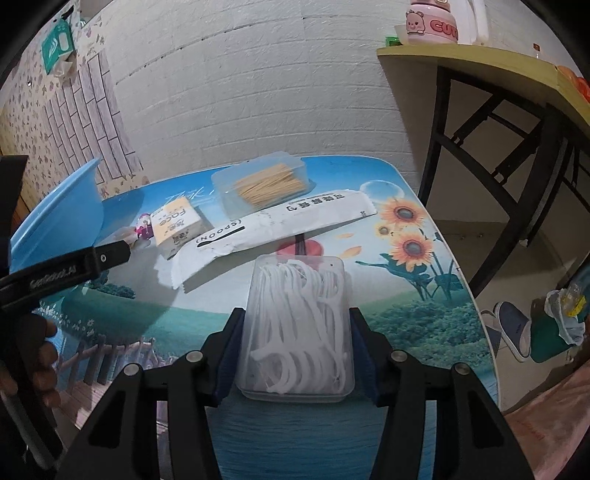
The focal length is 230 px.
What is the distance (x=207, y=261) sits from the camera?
0.149m

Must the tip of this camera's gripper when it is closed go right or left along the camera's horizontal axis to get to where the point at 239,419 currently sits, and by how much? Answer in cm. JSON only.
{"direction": "left", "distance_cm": 3.0}

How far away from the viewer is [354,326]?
0.102 metres

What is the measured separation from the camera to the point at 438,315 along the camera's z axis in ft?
0.395

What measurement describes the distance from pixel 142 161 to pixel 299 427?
99.1 cm

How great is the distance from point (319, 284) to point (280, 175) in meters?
0.149

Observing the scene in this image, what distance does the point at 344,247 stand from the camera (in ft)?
0.560

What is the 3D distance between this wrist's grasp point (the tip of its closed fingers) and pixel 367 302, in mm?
45

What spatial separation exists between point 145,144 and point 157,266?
2.573 feet

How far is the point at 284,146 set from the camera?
2.254 feet

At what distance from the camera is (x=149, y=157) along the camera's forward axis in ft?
2.285

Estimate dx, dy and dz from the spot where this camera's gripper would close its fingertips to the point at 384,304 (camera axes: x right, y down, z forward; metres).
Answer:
(0.055, -0.004, 0.004)

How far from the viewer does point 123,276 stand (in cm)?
17.2

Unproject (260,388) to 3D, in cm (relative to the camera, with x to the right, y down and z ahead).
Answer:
(-1.6, 6.2, 8.9)

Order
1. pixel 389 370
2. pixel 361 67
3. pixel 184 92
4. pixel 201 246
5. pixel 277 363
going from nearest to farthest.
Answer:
pixel 389 370
pixel 277 363
pixel 201 246
pixel 361 67
pixel 184 92

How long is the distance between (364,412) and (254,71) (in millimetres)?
752

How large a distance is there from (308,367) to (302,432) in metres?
0.037

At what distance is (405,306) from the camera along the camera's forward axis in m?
0.129

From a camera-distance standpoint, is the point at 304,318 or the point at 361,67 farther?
the point at 361,67

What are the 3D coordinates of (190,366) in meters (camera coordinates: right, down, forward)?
(-0.038, 0.040, 0.067)

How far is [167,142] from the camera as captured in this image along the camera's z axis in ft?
2.155

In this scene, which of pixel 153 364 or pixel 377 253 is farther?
pixel 377 253

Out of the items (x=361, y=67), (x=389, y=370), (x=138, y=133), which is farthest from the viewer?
(x=138, y=133)

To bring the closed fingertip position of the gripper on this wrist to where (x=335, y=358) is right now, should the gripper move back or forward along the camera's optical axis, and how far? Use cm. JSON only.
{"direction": "back", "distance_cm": 3.2}

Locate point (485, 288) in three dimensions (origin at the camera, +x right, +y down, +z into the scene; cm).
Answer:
(78.8, 14.8, 68.0)

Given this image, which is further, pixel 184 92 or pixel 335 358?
pixel 184 92

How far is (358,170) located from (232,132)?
56.6 centimetres
